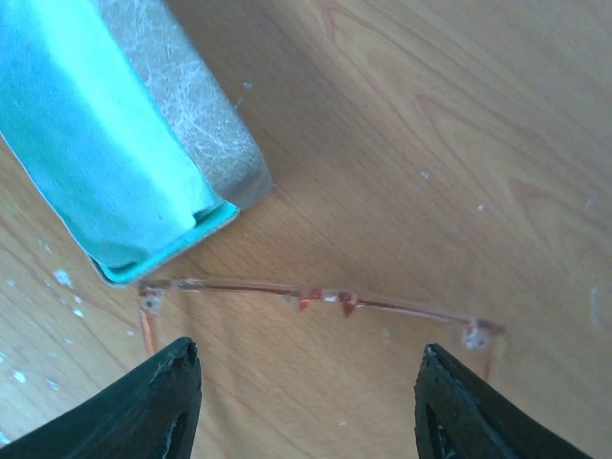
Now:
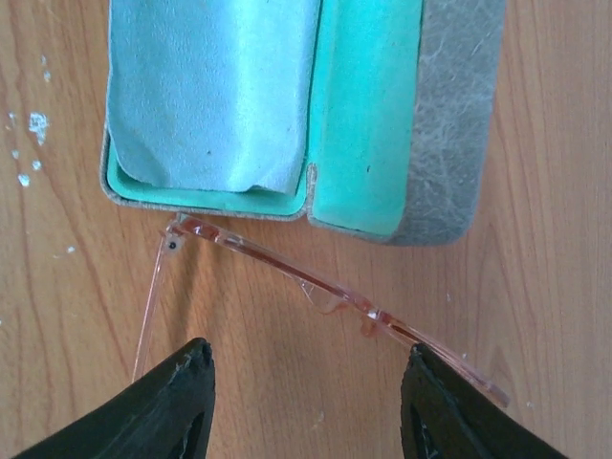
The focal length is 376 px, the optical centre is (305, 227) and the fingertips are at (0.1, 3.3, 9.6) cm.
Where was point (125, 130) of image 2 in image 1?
[96, 245]
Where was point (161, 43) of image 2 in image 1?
[81, 180]
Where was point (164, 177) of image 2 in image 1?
[142, 252]
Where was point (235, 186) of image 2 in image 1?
[190, 224]
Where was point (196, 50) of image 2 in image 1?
[105, 166]
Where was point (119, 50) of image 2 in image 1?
[59, 205]
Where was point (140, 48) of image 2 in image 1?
[70, 193]
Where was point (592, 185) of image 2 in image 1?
out of view
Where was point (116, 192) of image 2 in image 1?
[118, 282]
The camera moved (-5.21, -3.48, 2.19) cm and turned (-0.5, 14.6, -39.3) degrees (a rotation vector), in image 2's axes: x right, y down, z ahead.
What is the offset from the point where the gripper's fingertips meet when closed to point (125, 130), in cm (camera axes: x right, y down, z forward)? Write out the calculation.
Same point in image 1: (96, 245)
Lens distortion: small
Without the rotation = (96, 245) rotated by (0.5, -14.6, 39.3) degrees = (2, 46)
Parallax in x = 2 − 125 = -123 px
Pixels from centre = 2 − 305 = -303 px
Depth = (focal length × move right − pixels from centre × move ahead) ÷ parallax = (376 × (-5.21) − (-303) × 2.19) ÷ (-123) = (-1958.96 − (-663.57)) ÷ (-123) = -1295.39 ÷ (-123) = 10.5 cm
Right of the camera = (x − centre x) × depth ÷ focal length = (125 − 305) × 10.5 ÷ 376 = -5.0 cm
Down from the camera = (y − centre y) × depth ÷ focal length = (130 − 227) × 10.5 ÷ 376 = -2.7 cm
From the fingertips = (right, down, depth) − fingertips = (-5.0, -2.7, 10.5) − (0.1, 3.3, 9.6) = (-5.1, -6.0, 0.9) cm
Between the fingers? no
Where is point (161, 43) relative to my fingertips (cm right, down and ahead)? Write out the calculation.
Same point in image 1: (81, 180)
Lens distortion: small
Without the rotation = (81, 180) rotated by (0.5, -14.6, 39.3) degrees = (38, -25)
Parallax in x = 38 − 161 = -123 px
Pixels from centre = 38 − 305 = -267 px
Depth = (focal length × move right − pixels from centre × move ahead) ÷ parallax = (376 × (-5.21) − (-267) × 2.19) ÷ (-123) = (-1958.96 − (-584.73)) ÷ (-123) = -1374.23 ÷ (-123) = 11.2 cm
Right of the camera ≈ -4.4 cm
Down from the camera ≈ -5.6 cm
From the fingertips = (right, down, depth) − fingertips = (-4.4, -5.6, 11.2) − (0.1, 3.3, 9.6) = (-4.5, -8.9, 1.6) cm
Between the fingers? no
